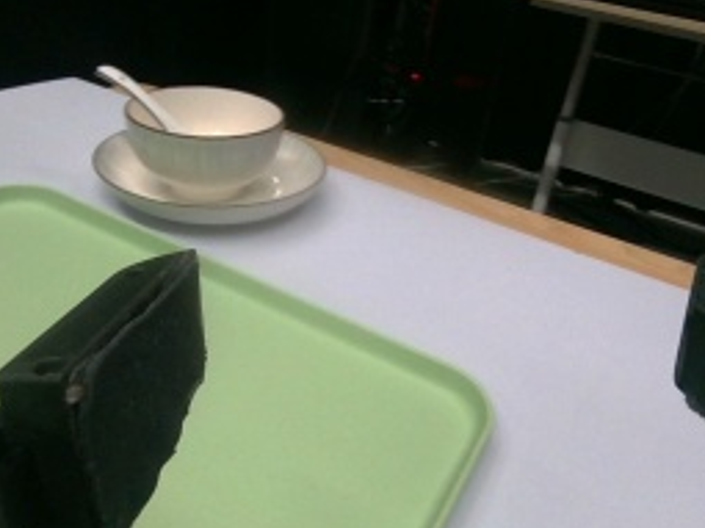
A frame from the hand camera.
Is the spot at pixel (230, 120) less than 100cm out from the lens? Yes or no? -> Yes
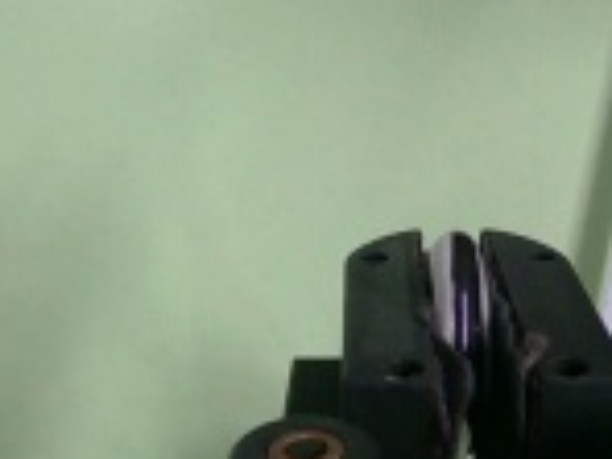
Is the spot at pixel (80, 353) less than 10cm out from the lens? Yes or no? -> No
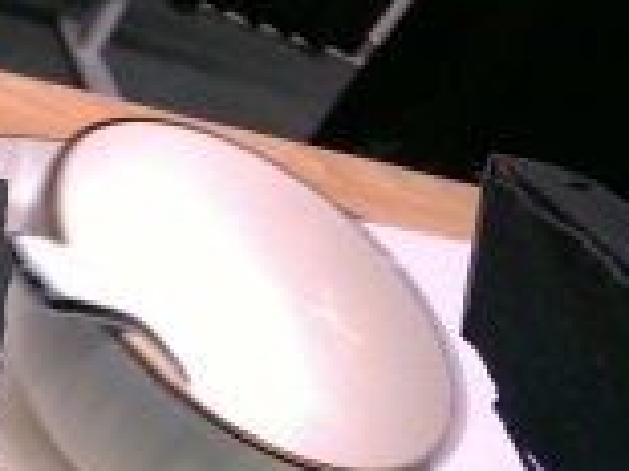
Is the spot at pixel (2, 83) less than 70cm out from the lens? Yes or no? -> Yes
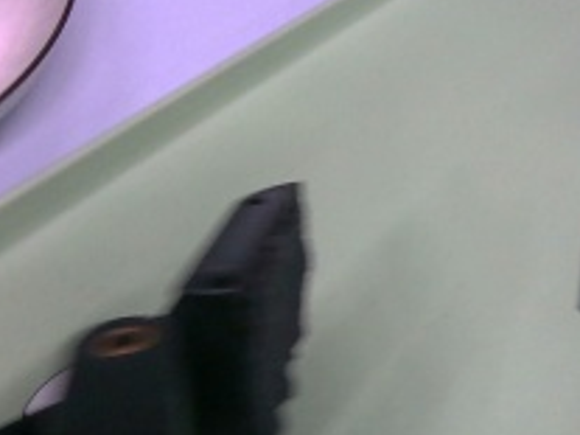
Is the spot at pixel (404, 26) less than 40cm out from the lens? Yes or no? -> Yes
